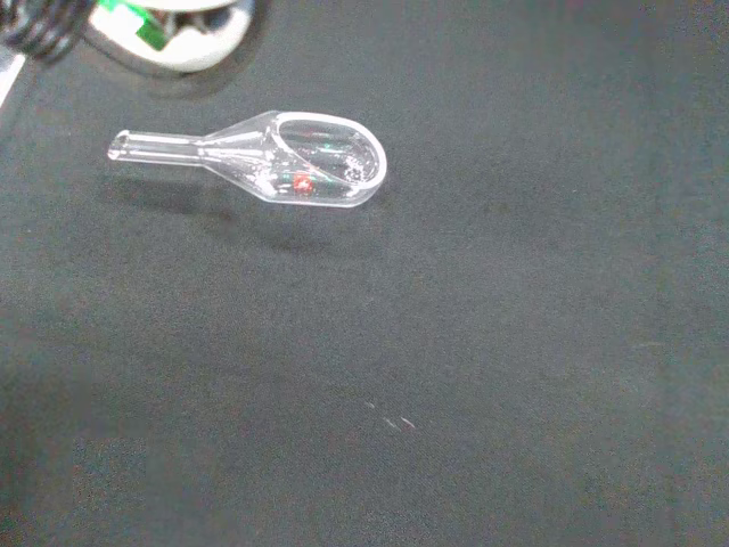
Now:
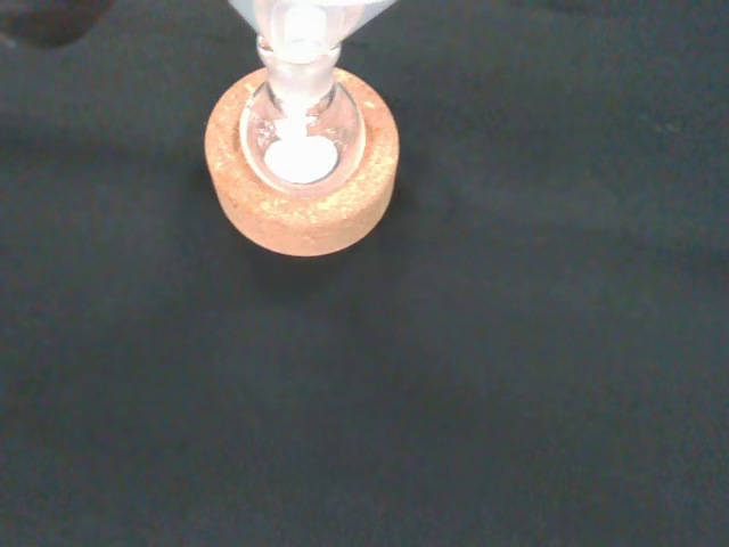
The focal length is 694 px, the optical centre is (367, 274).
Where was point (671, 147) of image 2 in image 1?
[401, 449]
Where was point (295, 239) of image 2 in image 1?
out of view
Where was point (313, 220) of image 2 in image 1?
out of view
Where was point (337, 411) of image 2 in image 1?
out of view
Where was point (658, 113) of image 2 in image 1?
[390, 397]
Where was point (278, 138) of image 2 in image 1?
out of view
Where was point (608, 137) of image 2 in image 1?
[317, 435]
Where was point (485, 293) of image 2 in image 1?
out of view
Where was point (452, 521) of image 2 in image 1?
out of view
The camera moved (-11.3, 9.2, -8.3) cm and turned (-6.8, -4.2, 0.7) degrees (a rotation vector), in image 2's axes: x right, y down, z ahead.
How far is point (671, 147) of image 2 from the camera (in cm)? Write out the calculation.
Match in image 1: (401, 449)
Lens distortion: small
Without the rotation = (401, 449) rotated by (6.8, 4.2, -0.7) degrees = (453, 364)
Shift in x = 453 - 671 = -218 px
Pixels from centre = 453 - 367 = 86 px
Depth = (focal length · move right - pixels from centre · move ahead) / shift = (694 · (-11.3) - 86 · (-8.3)) / (-218) = (-7842.2 - (-713.8)) / (-218) = -7128.4 / (-218) = 32.7 cm
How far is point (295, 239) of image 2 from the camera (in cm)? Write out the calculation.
Match in image 1: out of view, so can't triangulate
Depth by eye ≈ 28.6 cm
